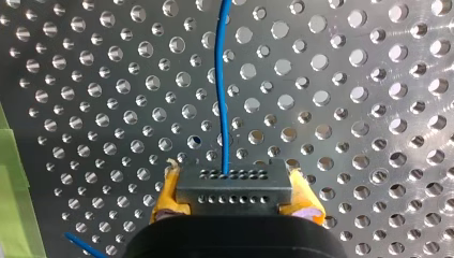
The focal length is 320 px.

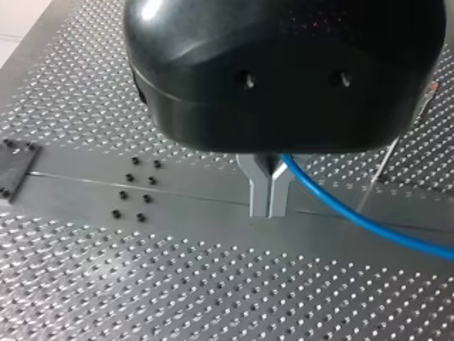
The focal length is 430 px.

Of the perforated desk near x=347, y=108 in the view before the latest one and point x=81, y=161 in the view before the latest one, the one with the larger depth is point x=81, y=161 in the view before the latest one.
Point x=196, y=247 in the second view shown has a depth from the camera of 20.1 inches.
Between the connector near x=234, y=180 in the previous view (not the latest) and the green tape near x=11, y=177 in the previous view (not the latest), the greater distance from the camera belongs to the green tape.
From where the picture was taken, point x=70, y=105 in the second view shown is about 25.8 inches away.
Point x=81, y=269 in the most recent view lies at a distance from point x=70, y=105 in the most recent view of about 11.0 inches.
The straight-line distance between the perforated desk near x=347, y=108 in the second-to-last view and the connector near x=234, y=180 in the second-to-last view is 4.0 inches.
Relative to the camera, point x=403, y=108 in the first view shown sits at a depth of 7.1 inches.
